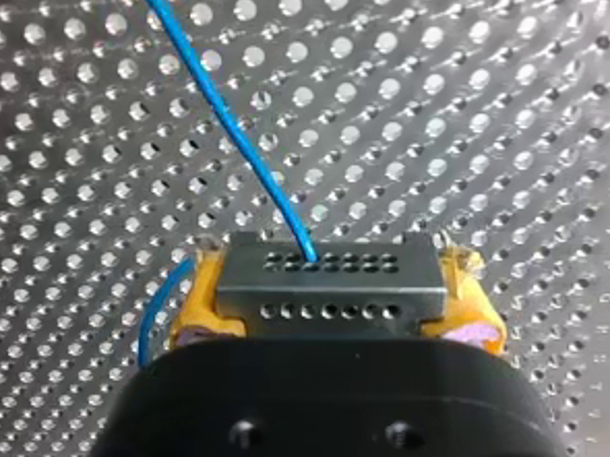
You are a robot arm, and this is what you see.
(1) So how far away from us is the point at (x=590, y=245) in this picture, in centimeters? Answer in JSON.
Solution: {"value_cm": 33.1}
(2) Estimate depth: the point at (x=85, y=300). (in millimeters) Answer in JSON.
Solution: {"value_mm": 365}
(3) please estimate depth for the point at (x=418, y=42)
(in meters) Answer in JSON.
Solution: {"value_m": 0.289}
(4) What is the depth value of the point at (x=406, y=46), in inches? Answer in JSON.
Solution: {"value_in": 11.4}
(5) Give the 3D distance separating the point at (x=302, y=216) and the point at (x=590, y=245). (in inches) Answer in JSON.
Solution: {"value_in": 6.1}
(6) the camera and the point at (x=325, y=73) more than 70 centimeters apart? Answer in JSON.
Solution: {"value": false}
